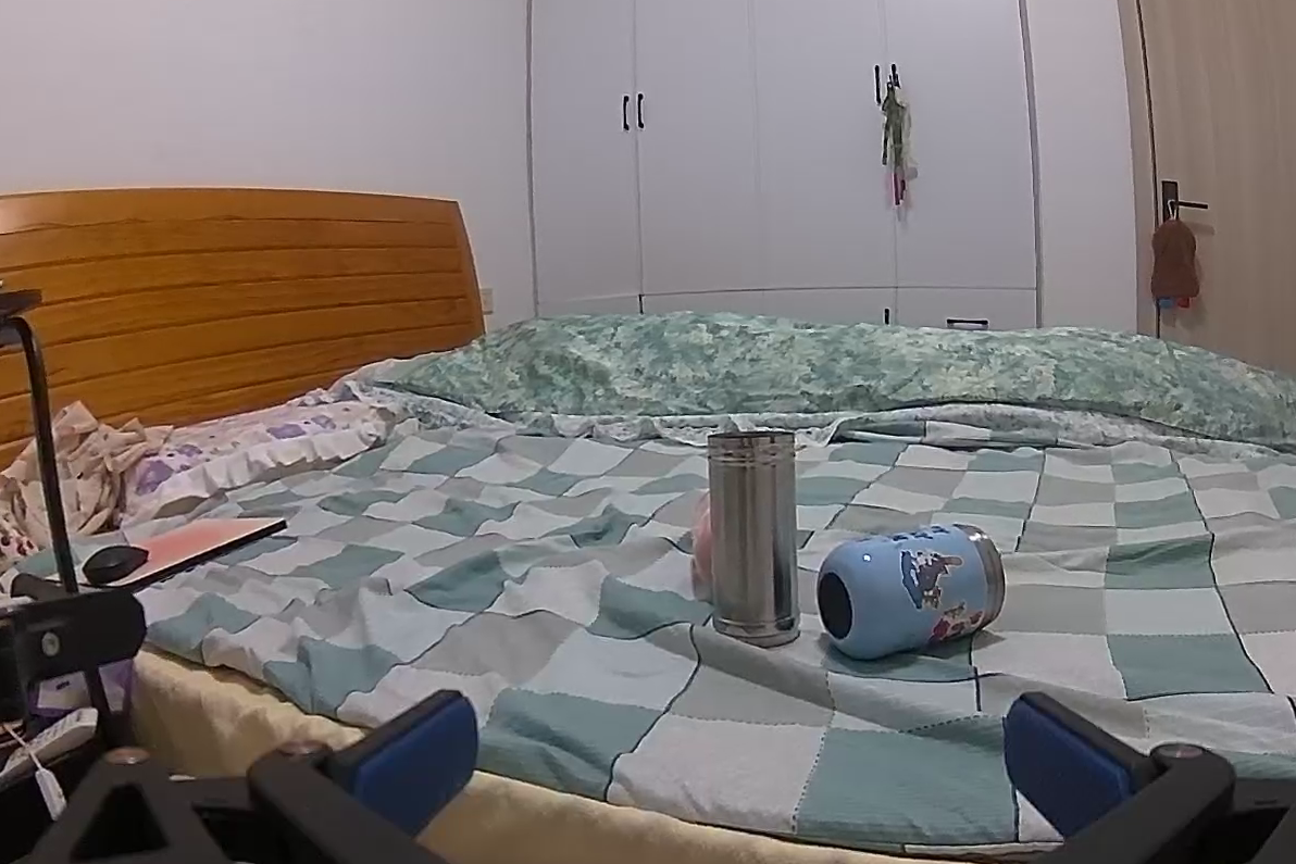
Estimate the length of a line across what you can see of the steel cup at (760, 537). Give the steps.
Real size ≈ 6.1 cm
Opposite edges: (709, 539), (796, 537)
Size in the image = √((796 - 709)² + (539 - 537)²) = 87 px
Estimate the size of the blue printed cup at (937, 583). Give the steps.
Real size ≈ 13.0 cm
Opposite edges: (819, 610), (1003, 569)
Size in the image = √((1003 - 819)² + (610 - 569)²) = 189 px
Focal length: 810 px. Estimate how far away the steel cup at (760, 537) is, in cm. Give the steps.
Depth = focal length × real size / size in the image = 810 × 6.1 / 87 = 56.8 cm
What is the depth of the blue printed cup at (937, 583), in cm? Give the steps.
Depth = focal length × real size / size in the image = 810 × 13.0 / 189 = 55.7 cm
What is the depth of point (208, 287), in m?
1.423
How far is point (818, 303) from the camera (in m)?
2.444
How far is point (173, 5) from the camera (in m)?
1.243
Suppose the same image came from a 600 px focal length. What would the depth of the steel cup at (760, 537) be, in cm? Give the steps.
Depth = focal length × real size / size in the image = 600 × 6.1 / 87 = 42.1 cm
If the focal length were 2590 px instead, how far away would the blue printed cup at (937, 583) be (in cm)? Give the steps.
Depth = focal length × real size / size in the image = 2590 × 13.0 / 189 = 178.1 cm
